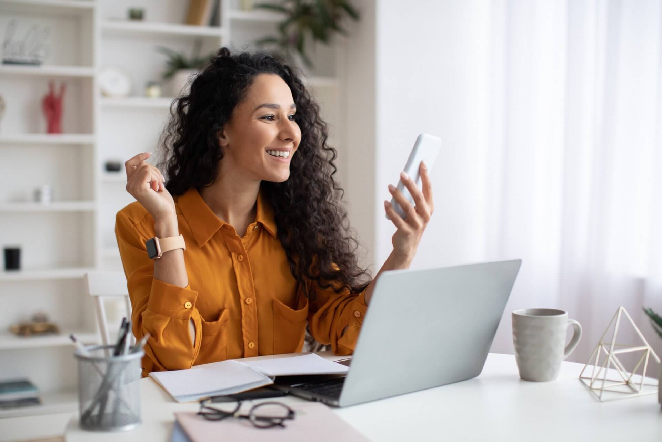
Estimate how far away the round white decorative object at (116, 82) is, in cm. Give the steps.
Endpoints: (98, 82), (131, 82)
Actual span ≈ 16.3 cm
Span in the image = 131 - 98 = 33 px
Focal length ≈ 660 px
Depth = focal length × actual span / span in the image = 660 × 16.3 / 33 = 326.0 cm
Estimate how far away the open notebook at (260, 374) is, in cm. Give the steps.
Endpoints: (164, 389), (336, 362)
Actual span ≈ 29.5 cm
Span in the image = √((336 - 164)² + (389 - 362)²) = 174 px
Depth = focal length × actual span / span in the image = 660 × 29.5 / 174 = 111.9 cm
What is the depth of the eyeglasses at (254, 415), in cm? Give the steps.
Endpoints: (196, 414), (295, 414)
Actual span ≈ 14.0 cm
Span in the image = 295 - 196 = 99 px
Depth = focal length × actual span / span in the image = 660 × 14.0 / 99 = 93.3 cm
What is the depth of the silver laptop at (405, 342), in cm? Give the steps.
Endpoints: (291, 392), (520, 260)
Actual span ≈ 41.2 cm
Span in the image = √((520 - 291)² + (392 - 260)²) = 264 px
Depth = focal length × actual span / span in the image = 660 × 41.2 / 264 = 103.0 cm
